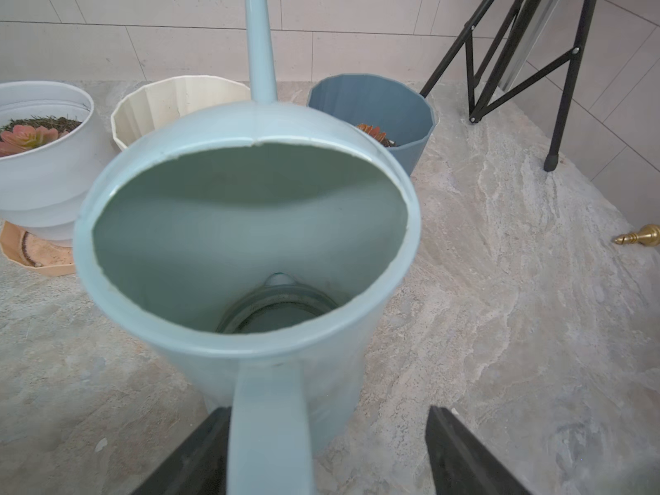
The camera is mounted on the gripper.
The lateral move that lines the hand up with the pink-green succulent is 273 millimetres to the left.
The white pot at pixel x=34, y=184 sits 301 millimetres from the gripper's fingertips.
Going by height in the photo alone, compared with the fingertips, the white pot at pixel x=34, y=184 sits higher.
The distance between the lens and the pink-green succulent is 246 millimetres.
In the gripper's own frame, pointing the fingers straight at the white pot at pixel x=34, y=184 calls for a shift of 246 millimetres to the left and 38 millimetres up.
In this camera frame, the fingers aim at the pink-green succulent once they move up.
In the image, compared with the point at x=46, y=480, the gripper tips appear higher.
